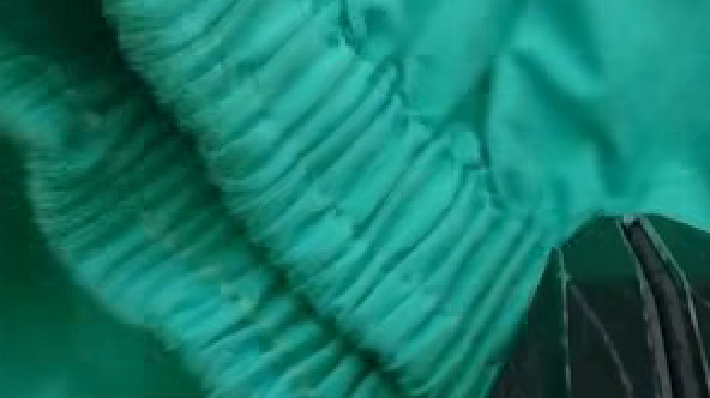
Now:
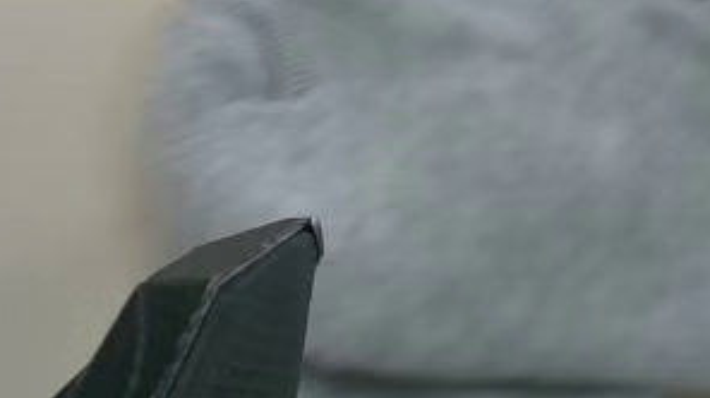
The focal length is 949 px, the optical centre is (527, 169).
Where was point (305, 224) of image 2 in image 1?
on the gripper
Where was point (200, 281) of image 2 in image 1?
on the gripper
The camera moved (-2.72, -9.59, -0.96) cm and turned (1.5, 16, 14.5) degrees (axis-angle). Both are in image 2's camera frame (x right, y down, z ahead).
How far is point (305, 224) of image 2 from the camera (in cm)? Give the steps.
Match in image 1: it moves with the camera, so can't triangulate
Depth by eye: about 9.6 cm
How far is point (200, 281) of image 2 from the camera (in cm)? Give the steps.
Match in image 1: it moves with the camera, so can't triangulate
Depth by eye: about 7.3 cm
